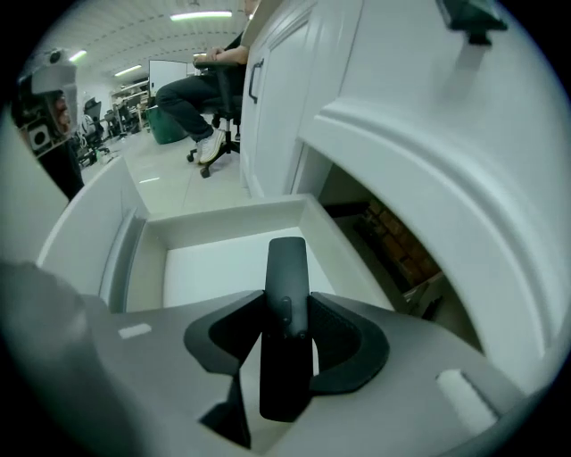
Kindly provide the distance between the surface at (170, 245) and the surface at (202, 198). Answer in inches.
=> Best guess: 25.7 in.
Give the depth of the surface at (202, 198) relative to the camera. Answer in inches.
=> The depth is 27.2 in.
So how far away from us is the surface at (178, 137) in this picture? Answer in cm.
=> The surface at (178, 137) sits about 141.3 cm away.
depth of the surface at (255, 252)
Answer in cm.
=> About 18.7 cm from the camera.
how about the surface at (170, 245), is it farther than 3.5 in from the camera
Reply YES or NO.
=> YES
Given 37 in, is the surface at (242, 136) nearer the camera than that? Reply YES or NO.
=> YES
